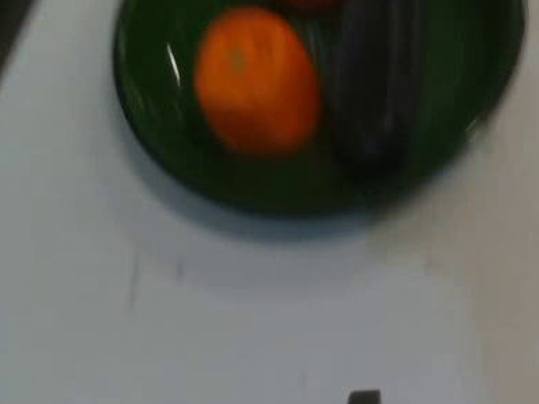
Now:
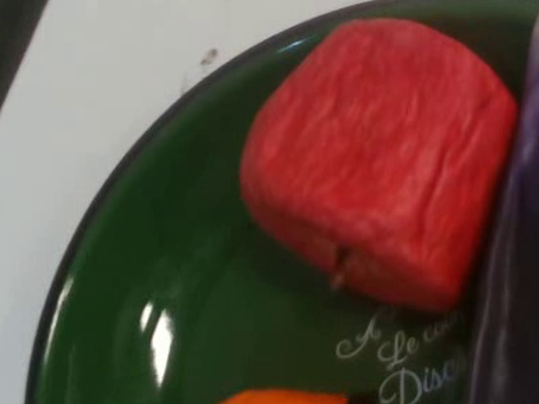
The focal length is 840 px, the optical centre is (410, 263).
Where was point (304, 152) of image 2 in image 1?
out of view
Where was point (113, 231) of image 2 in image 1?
out of view
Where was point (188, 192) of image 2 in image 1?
out of view
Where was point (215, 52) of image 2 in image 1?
out of view
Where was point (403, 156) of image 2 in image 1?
out of view
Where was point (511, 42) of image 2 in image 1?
out of view
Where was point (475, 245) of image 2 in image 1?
out of view
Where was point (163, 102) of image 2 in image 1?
out of view
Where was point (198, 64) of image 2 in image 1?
out of view
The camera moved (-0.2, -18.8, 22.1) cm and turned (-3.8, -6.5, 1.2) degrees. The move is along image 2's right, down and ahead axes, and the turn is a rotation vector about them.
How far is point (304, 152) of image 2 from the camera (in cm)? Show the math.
In image 1: out of view, so can't triangulate
Depth by eye: about 20.5 cm
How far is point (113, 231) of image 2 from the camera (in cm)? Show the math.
In image 1: out of view, so can't triangulate
Depth by eye: about 25.6 cm
